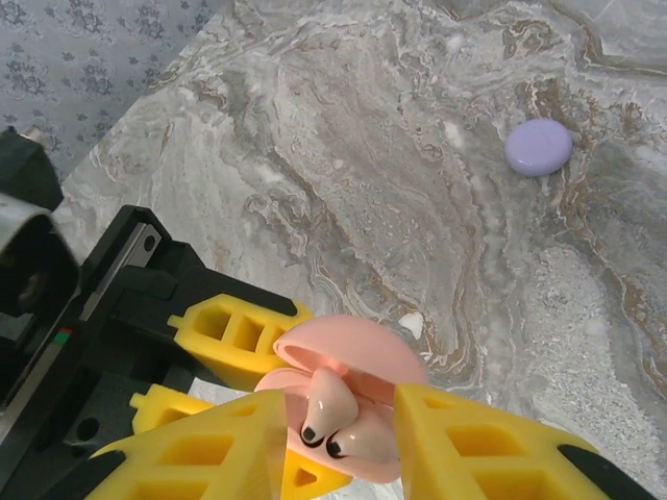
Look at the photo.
| the point at (297, 86) depth from viewpoint | 48 centimeters |
| estimated depth of the point at (204, 356) | 13 centimeters |
| distance camera to the point at (274, 331) | 13 centimeters |
| the point at (142, 444) vs the point at (393, 219) closest | the point at (142, 444) |
| depth reading for the point at (428, 291) | 33 centimeters |
| 3D distance between the point at (142, 444) and the point at (297, 86) | 47 centimeters |
| camera depth of the point at (376, 266) | 36 centimeters |
